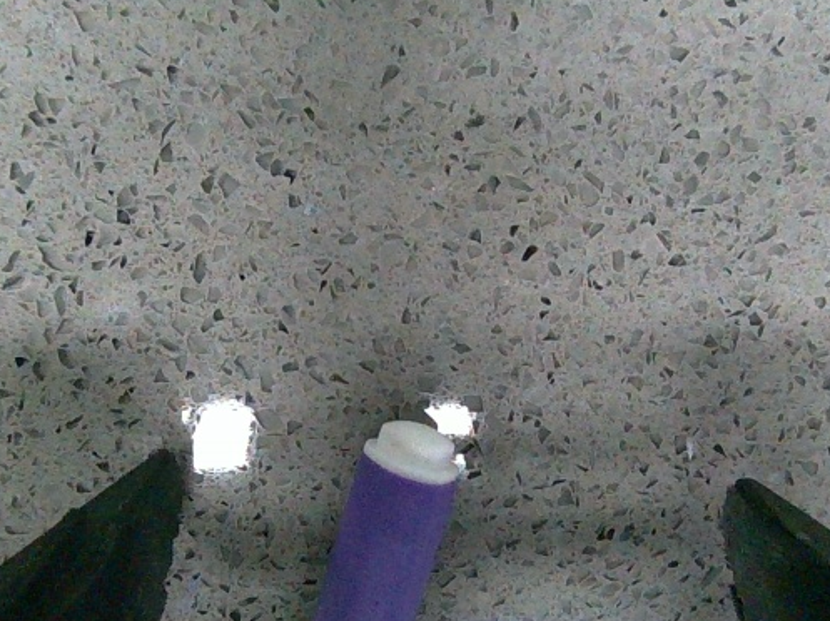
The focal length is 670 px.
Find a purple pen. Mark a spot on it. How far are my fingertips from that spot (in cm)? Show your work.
Where the fingertips would meet: at (447, 482), depth: about 10.2 cm
Purple pen: at (398, 508), depth: about 9.8 cm
Ahead = object depth - fingertip depth = 9.8 - 10.2 = -0.4 cm
Right of the fingertips: about -0.7 cm
Down from the fingertips: about 0.3 cm
Distance = sqrt(ahead^2 + right^2 + down^2) = sqrt((-0.4)^2 + (-0.7)^2 + 0.3^2) = 0.9 cm
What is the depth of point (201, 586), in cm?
10.4
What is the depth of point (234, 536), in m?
0.10
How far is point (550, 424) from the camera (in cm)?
10.9
